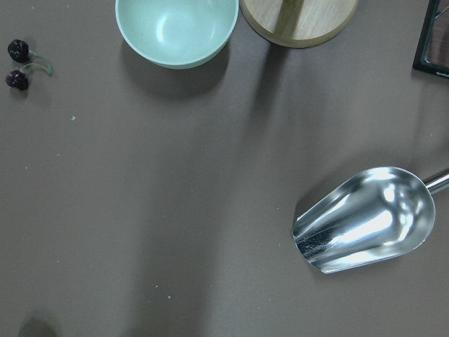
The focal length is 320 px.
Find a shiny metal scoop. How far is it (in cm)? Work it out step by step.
Location: (377, 217)
Edges: (293, 237), (432, 199)
Size in the image = √((432 - 293)² + (237 - 199)²) = 144 px
True size ≈ 15.1 cm
Depth = focal length · true size / size in the image = 320 · 15.1 / 144 = 33.6 cm
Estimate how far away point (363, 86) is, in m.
0.396
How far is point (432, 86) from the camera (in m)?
0.393
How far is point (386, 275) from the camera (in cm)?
37.8
